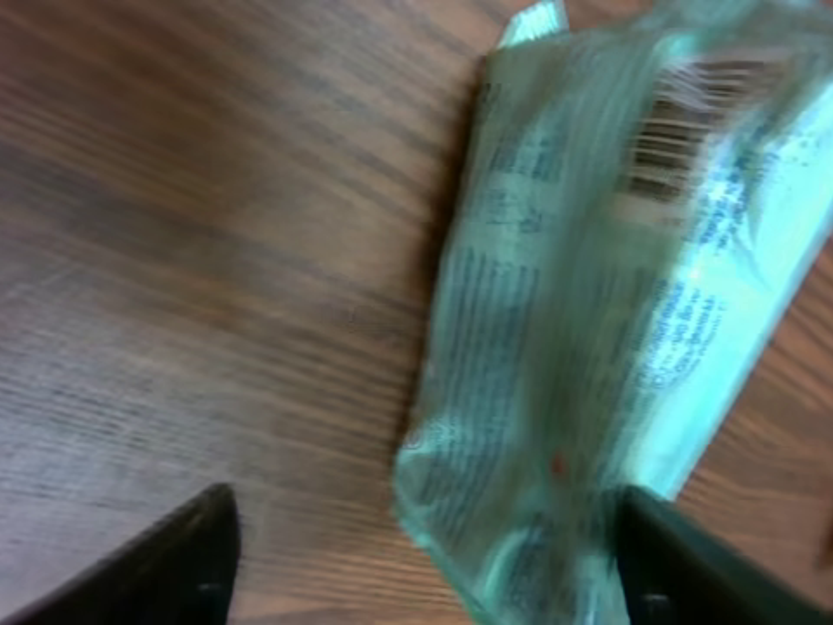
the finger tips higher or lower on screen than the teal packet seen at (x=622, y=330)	Lower
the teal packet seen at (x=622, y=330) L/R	Right
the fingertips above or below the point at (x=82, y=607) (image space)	Above
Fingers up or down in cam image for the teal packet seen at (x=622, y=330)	Up
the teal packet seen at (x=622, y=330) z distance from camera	3 in
